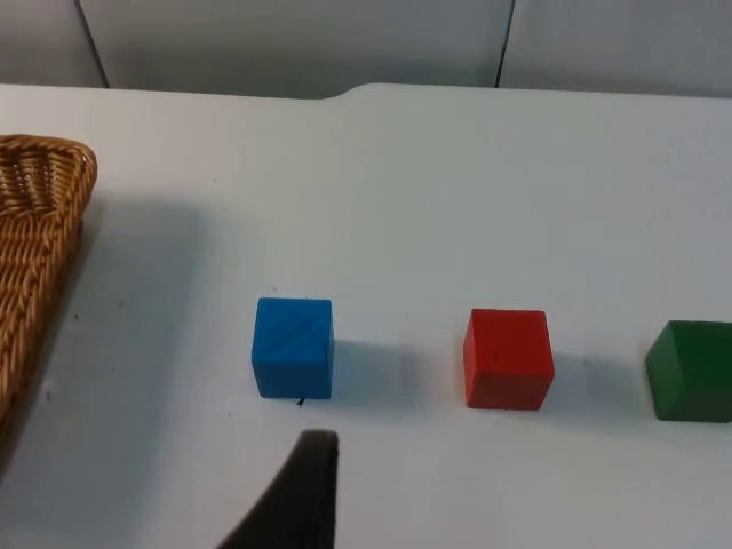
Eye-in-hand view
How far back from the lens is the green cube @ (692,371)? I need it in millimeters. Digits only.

420

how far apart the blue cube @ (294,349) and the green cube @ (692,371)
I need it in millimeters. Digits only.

238

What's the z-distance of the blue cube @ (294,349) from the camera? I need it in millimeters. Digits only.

421

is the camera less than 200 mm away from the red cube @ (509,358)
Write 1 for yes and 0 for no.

0

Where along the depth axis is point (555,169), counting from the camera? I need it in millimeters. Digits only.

588

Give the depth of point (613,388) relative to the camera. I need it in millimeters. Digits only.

464

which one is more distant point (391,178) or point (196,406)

point (391,178)

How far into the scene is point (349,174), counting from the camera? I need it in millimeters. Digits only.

580

